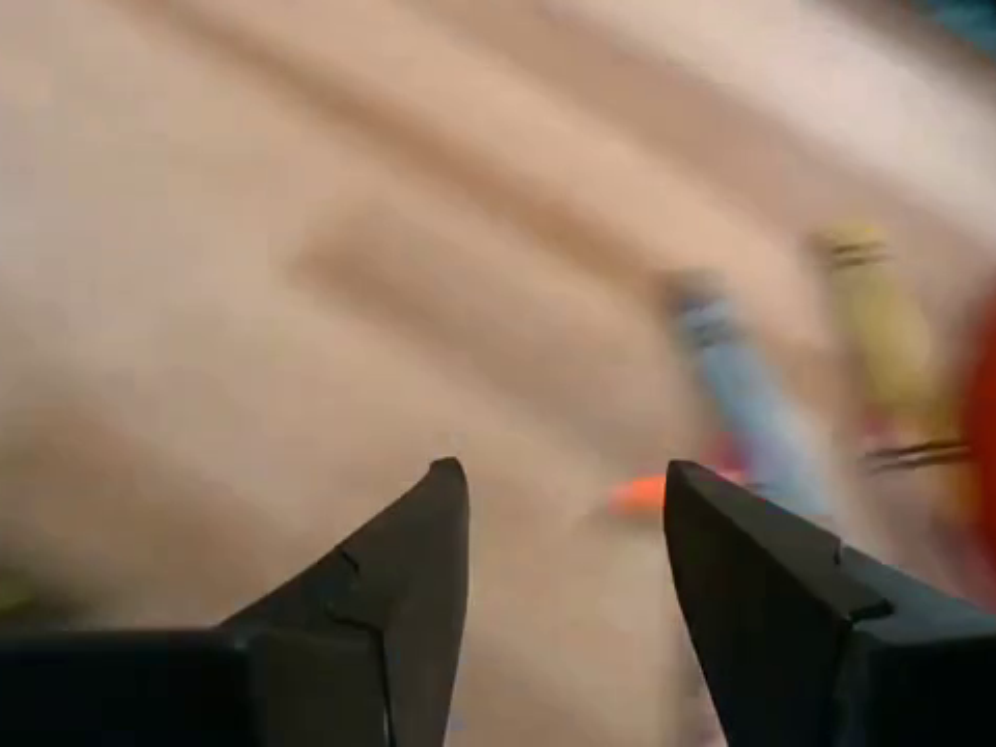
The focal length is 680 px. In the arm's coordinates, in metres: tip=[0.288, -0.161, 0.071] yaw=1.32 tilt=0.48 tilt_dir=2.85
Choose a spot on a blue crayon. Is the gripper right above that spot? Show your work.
Blue crayon: at (731, 374)
Spot straight below the gripper: (543, 472)
Error right in the image ≈ 0.054 m
Error up in the image ≈ 0.028 m
Image right, in the arm's axes = (cos(yaw), sin(yaw)) = (cos(1.32), sin(1.32)) = (0.248, 0.969)
Image up, in the arm's axes = (-sin(yaw), cos(yaw)) = (-0.969, 0.248)
Move = error right × image right + error up × image up = 0.054 × (0.248, 0.969) + 0.028 × (-0.969, 0.248) = (-0.014, 0.059) m
Goal = tip + move = (0.288, -0.161) + (-0.014, 0.059) = (0.274, -0.102) m
Distance to move = √((-0.014)² + 0.059²) = 0.061 m
Lined up (within 0.02 m)? 0.061 ≥ 0.02, so no
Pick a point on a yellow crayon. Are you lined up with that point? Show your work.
Yellow crayon: at (882, 312)
Spot straight below the gripper: (543, 472)
Error right in the image ≈ 0.102 m
Error up in the image ≈ 0.048 m
Image right, in the arm's axes = (cos(yaw), sin(yaw)) = (cos(1.32), sin(1.32)) = (0.248, 0.969)
Image up, in the arm's axes = (-sin(yaw), cos(yaw)) = (-0.969, 0.248)
Move = error right × image right + error up × image up = 0.102 × (0.248, 0.969) + 0.048 × (-0.969, 0.248) = (-0.021, 0.111) m
Goal = tip + move = (0.288, -0.161) + (-0.021, 0.111) = (0.267, -0.050) m
Distance to move = √((-0.021)² + 0.111²) = 0.113 m
Lined up (within 0.02 m)? 0.113 ≥ 0.02, so no
